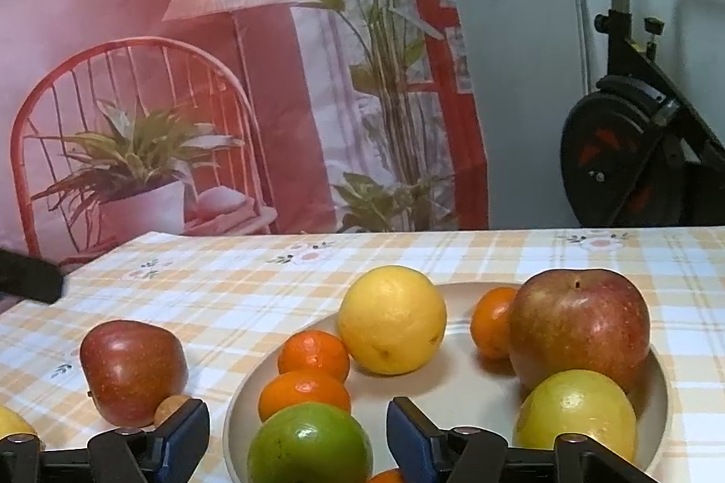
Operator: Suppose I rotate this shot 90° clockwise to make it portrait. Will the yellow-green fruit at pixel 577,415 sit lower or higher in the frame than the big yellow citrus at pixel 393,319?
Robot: lower
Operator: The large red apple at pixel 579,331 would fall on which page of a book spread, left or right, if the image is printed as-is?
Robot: right
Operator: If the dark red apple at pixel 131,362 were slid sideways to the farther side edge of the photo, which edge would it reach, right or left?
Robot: right
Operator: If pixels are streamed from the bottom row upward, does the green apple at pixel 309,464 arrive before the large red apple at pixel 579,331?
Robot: yes
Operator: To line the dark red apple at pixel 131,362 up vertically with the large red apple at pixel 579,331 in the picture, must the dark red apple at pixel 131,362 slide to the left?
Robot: no
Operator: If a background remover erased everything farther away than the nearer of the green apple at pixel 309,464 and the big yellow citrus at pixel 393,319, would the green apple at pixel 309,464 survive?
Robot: yes
